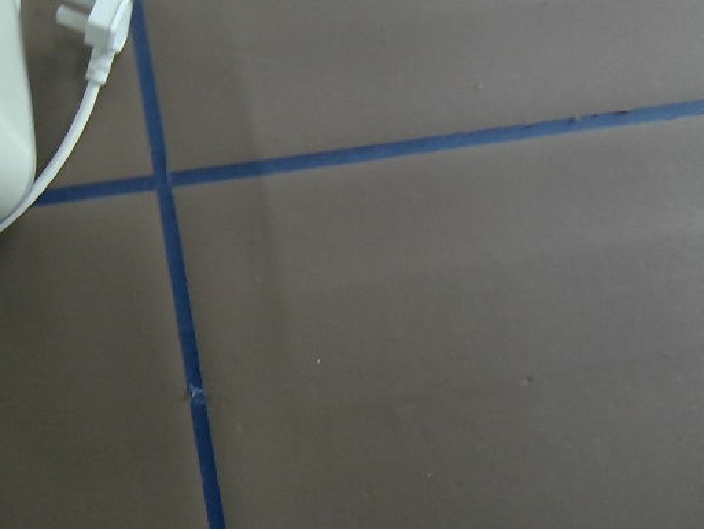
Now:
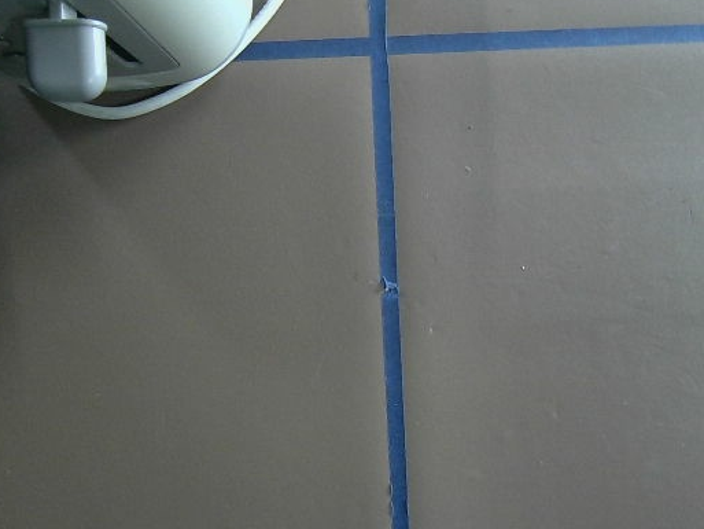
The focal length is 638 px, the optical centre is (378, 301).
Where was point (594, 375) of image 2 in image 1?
[396, 453]
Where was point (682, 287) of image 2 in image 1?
[464, 363]
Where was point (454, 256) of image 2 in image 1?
[254, 359]
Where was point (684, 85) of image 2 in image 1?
[439, 187]
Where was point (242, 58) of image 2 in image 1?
[37, 204]
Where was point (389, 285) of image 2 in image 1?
[195, 391]
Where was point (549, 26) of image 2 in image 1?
[314, 149]
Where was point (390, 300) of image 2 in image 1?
[198, 405]
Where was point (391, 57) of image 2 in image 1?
[175, 189]
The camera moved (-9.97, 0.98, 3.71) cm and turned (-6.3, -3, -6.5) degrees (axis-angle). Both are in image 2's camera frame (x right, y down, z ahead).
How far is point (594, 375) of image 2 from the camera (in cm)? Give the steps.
Match in image 1: (396, 453)
Lens distortion: small
With the camera's turn undone = (396, 453) rotated by (6.3, 3, 6.5) degrees = (416, 384)
Disparity in x = 416 - 594 = -178 px
Pixels from centre = 416 - 378 = 38 px
Depth = (focal length * move right - pixels from centre * move ahead) / disparity = (638 * (-9.97) - 38 * 3.71) / (-178) = (-6360.86 - 140.98) / (-178) = -6501.84 / (-178) = 36.5 cm
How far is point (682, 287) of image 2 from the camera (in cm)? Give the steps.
Match in image 1: (464, 363)
Lens distortion: small
With the camera's turn undone = (464, 363) rotated by (6.3, 3, 6.5) degrees = (494, 304)
Disparity in x = 494 - 682 = -188 px
Pixels from centre = 494 - 378 = 116 px
Depth = (focal length * move right - pixels from centre * move ahead) / disparity = (638 * (-9.97) - 116 * 3.71) / (-188) = (-6360.86 - 430.36) / (-188) = -6791.22 / (-188) = 36.1 cm
